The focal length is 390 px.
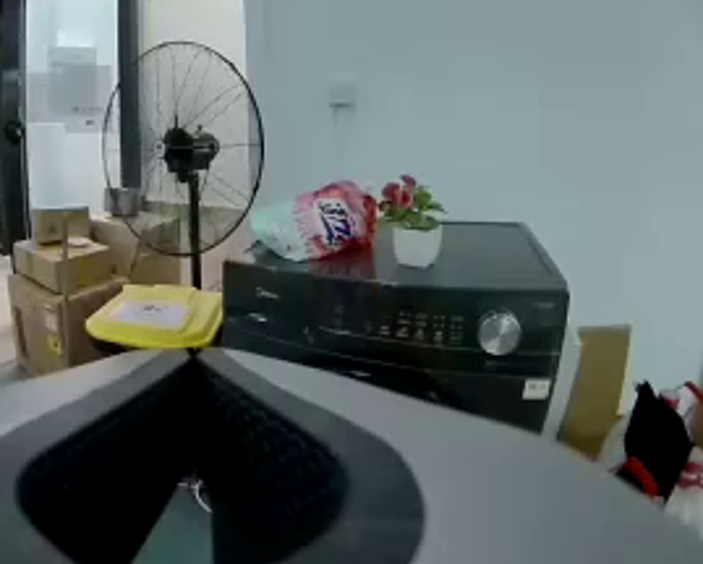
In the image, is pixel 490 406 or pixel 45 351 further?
pixel 45 351

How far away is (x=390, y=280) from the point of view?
0.66 m

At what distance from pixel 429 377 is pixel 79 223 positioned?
155.8cm

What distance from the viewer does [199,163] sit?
1262 mm

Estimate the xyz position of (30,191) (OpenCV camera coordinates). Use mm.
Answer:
(-1621, -381, 1544)

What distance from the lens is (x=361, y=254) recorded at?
79.9 centimetres

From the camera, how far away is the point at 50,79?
1436 mm

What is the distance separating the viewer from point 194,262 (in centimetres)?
138.3

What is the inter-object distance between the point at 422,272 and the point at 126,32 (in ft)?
6.73

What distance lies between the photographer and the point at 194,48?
1.04m

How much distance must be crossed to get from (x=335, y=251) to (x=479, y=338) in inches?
12.33

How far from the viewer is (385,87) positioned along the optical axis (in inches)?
48.33

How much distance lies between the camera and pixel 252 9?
1196 millimetres

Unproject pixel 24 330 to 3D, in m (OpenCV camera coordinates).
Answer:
(-1.332, 0.303, 1.345)

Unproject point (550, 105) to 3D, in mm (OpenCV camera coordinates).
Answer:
(622, -475, 1136)

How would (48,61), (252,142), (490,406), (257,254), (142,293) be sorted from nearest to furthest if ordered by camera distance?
(490,406) → (257,254) → (252,142) → (142,293) → (48,61)

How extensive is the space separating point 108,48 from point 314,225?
1.91m

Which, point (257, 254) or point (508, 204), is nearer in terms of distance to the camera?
point (257, 254)

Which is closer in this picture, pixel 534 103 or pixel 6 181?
pixel 534 103

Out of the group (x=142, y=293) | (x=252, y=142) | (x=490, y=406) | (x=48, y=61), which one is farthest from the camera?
(x=48, y=61)

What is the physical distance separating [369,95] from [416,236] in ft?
2.48

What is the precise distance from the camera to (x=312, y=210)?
0.77 metres

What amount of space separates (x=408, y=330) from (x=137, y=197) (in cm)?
155.8
